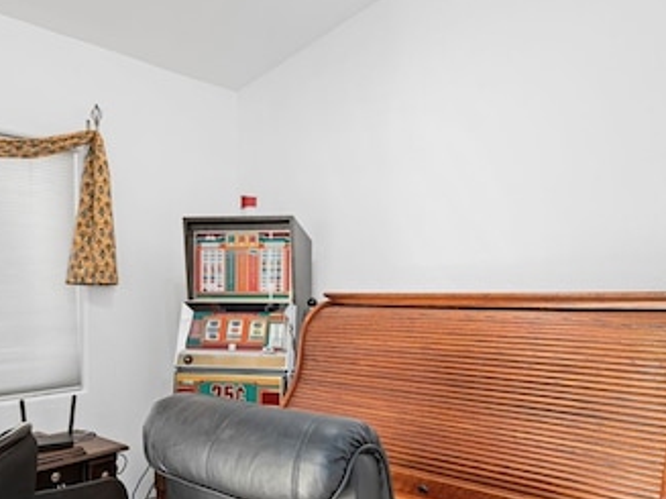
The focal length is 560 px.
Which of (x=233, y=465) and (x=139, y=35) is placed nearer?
(x=233, y=465)

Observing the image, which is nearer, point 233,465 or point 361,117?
point 233,465

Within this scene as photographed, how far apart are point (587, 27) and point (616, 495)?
194 cm

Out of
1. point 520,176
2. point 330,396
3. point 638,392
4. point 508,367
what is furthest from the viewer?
point 520,176

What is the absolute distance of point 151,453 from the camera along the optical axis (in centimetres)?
116

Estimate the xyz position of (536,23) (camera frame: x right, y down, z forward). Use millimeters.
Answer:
(928, -1014, 2614)

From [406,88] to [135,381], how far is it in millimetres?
2249

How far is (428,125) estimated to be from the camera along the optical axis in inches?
116

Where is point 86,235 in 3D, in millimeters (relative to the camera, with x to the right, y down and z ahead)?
(-1296, -64, 2991)

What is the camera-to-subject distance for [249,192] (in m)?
3.82

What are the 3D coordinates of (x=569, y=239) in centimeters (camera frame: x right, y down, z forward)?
(104, -4, 245)

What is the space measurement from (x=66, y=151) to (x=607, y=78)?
2.67 meters

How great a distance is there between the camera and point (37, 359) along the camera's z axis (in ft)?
9.55

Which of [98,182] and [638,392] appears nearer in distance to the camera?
[638,392]

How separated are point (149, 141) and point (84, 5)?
777 mm

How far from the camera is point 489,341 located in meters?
1.84

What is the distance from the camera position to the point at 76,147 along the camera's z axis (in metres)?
3.06

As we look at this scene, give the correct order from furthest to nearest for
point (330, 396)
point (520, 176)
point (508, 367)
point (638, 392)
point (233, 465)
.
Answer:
point (520, 176) → point (330, 396) → point (508, 367) → point (638, 392) → point (233, 465)

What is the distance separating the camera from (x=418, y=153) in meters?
2.96

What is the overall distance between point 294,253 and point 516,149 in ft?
4.06

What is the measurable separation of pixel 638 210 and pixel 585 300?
2.63ft

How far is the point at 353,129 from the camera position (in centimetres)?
326

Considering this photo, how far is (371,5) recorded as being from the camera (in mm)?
3234
